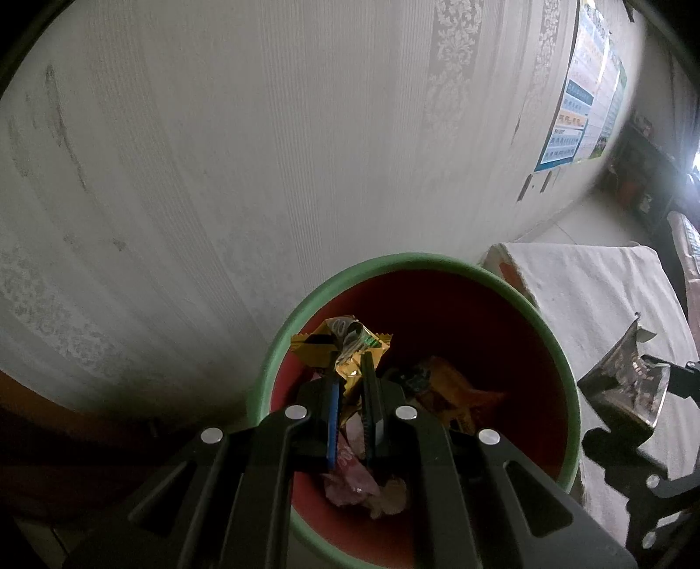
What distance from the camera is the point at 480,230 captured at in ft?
1.85

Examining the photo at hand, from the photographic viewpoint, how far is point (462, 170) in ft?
1.19

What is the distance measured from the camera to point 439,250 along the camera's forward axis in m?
0.51

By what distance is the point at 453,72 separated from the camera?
21.4cm

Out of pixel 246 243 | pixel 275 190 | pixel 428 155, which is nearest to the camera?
pixel 275 190

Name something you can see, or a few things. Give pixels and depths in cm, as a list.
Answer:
- pale wall (271, 166): 21.2 cm

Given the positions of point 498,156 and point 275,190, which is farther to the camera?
point 498,156

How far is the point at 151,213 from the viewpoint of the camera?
6.77 inches

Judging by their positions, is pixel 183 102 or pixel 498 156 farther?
pixel 498 156

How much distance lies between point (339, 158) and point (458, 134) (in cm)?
18.6

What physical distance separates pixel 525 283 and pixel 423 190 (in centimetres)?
19.4

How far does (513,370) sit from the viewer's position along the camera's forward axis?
0.686ft

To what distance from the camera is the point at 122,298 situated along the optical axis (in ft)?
0.66

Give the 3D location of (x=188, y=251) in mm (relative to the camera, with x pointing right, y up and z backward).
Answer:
(-154, 41, -221)

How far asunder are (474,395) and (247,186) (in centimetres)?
29.9

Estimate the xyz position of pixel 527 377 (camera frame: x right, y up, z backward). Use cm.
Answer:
(15.6, -7.3, -19.3)

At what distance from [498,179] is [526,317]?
1.270ft

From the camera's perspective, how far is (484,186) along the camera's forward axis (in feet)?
1.41
